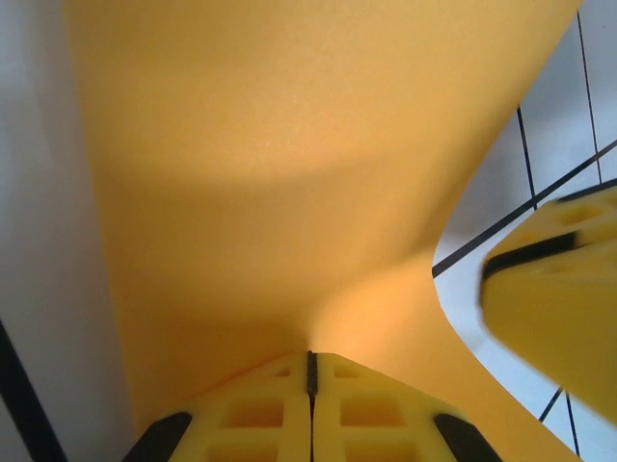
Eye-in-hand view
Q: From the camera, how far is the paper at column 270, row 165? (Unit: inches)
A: 3.6 inches
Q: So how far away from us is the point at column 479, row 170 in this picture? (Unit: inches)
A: 6.0 inches
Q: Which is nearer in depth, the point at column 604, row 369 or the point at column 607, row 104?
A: the point at column 604, row 369
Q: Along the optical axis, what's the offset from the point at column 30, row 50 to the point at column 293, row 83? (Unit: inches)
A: 1.2 inches
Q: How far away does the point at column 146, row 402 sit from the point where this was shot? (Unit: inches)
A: 2.9 inches
